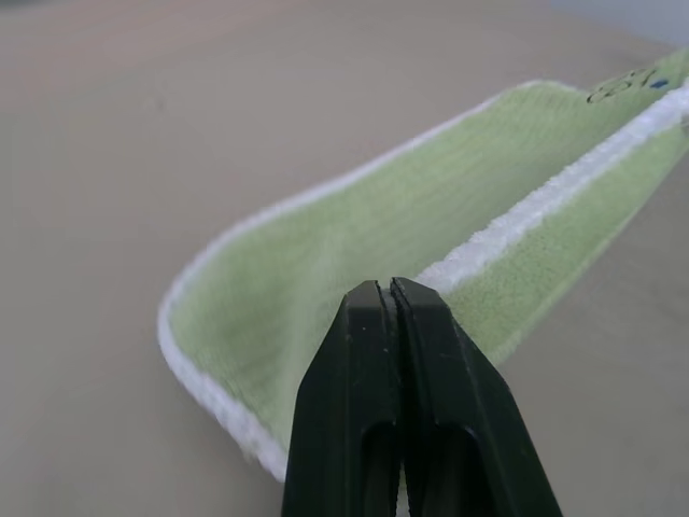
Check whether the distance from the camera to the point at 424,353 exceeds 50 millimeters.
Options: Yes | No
Yes
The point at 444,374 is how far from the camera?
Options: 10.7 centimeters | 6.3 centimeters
6.3 centimeters
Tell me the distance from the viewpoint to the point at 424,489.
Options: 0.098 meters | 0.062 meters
0.062 meters
